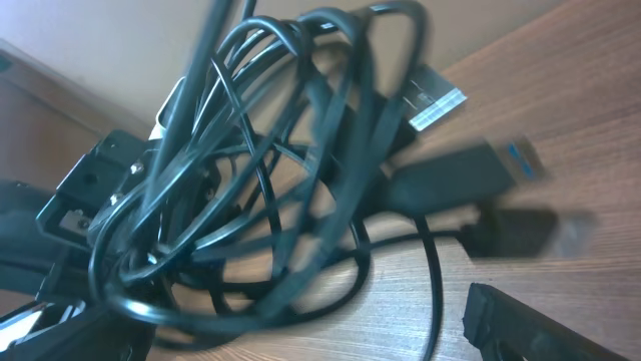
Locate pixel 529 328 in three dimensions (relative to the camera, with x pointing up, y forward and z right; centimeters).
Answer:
(-3.2, 6.9, 4.6)

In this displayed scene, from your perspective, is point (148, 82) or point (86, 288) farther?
point (148, 82)

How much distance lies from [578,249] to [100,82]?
106.4 cm

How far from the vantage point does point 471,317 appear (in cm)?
9.4

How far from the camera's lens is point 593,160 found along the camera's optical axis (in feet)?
1.007

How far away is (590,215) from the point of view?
0.935 ft

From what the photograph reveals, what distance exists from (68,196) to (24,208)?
70 mm

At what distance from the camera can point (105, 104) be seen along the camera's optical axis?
933 mm

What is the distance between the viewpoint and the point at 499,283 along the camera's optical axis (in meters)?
0.312

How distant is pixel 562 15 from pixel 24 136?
3.812 feet

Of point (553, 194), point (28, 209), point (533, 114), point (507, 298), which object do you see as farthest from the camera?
point (533, 114)

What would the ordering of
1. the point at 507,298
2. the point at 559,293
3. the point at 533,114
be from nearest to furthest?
the point at 507,298 < the point at 559,293 < the point at 533,114

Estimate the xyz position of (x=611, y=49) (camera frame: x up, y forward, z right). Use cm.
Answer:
(14.3, 35.4, 32.4)

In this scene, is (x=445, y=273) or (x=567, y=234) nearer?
(x=567, y=234)

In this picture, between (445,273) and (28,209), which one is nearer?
(28,209)

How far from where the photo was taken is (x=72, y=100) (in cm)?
90.7

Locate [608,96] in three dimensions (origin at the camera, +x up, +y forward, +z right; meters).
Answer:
(0.085, 0.329, 0.298)

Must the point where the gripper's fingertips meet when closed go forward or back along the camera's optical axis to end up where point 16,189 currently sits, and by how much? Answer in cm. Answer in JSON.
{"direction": "forward", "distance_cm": 13.0}

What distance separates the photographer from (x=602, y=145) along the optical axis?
1.010ft

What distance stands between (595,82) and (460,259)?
240 millimetres

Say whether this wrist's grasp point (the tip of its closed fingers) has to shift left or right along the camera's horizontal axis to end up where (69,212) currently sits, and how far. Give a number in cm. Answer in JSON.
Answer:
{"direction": "left", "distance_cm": 14.1}

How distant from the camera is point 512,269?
310 mm

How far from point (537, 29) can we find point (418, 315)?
1.397 ft

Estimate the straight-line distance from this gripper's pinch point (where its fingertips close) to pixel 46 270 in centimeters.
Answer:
24.3

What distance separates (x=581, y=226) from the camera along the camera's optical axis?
0.937 feet

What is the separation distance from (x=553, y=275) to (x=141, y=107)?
1000 millimetres

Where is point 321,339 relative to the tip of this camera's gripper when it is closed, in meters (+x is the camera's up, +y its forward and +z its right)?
(-0.188, 0.357, 0.006)
